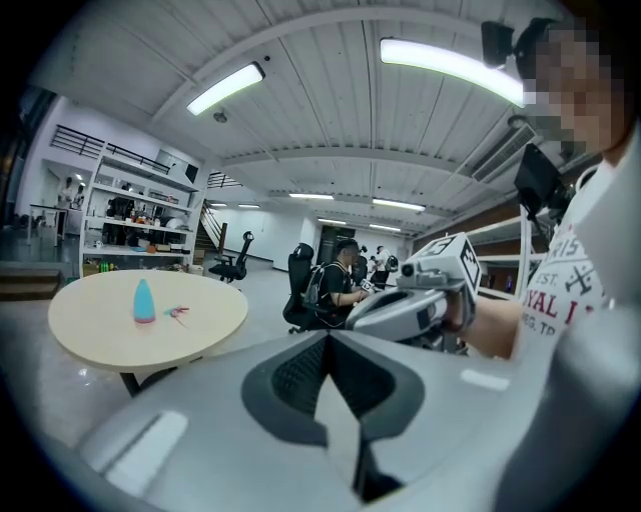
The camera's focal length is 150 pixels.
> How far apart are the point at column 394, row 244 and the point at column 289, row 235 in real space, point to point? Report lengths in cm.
357.9 centimetres
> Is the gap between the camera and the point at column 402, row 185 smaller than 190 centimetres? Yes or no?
No
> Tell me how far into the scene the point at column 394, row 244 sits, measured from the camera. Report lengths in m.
4.964 metres
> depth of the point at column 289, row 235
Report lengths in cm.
496.2 centimetres
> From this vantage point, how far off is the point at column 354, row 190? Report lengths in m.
3.847 metres
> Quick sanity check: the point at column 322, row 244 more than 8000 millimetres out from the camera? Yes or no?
No
